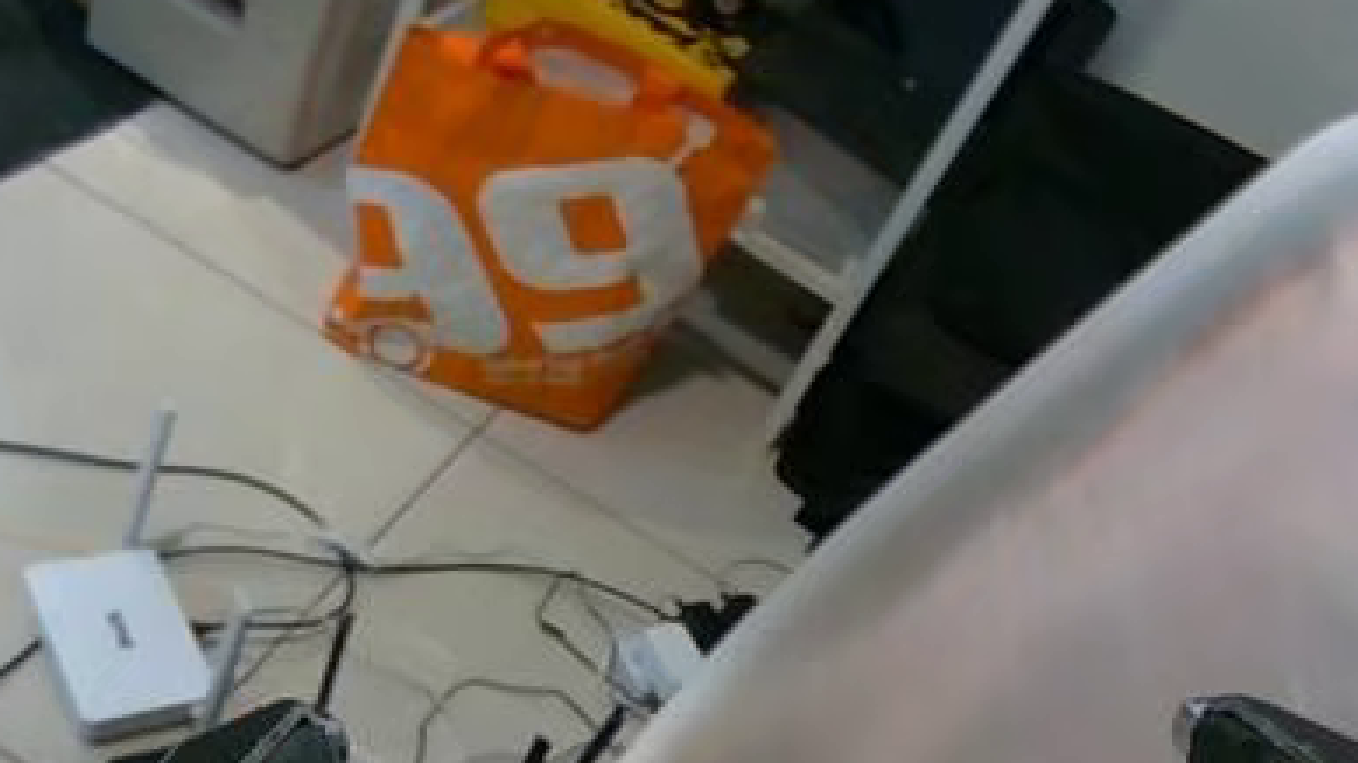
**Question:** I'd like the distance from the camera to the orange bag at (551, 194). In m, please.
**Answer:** 1.273m

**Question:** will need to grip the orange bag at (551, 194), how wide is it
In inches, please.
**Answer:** 13.0in

